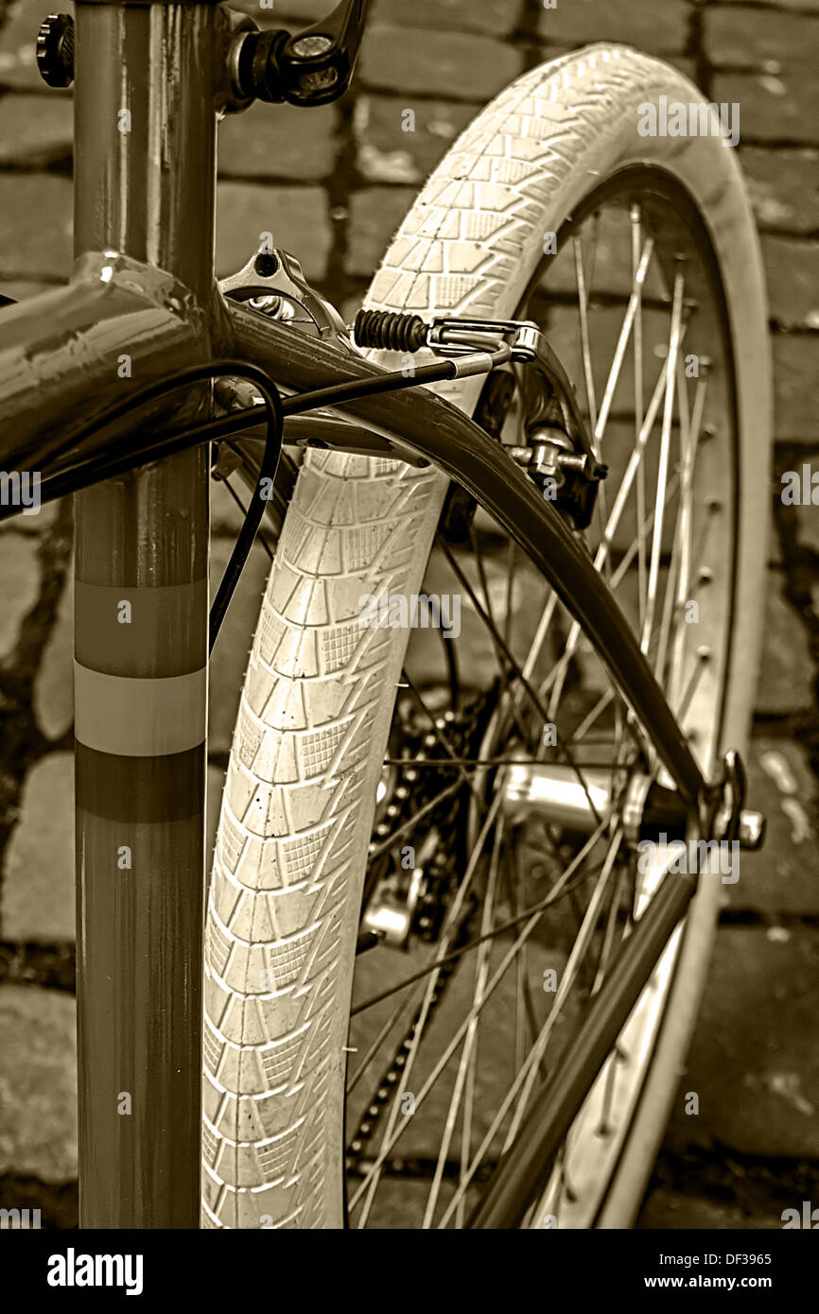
From where this photo was taken, how far away is the bicycle rear wheel at pixel <502, 700>? 0.981 metres.
Estimate the true distance between the spoke at pixel <421, 1014> and the bicycle rear wheel at pixel <502, 700>. 0.139 metres.
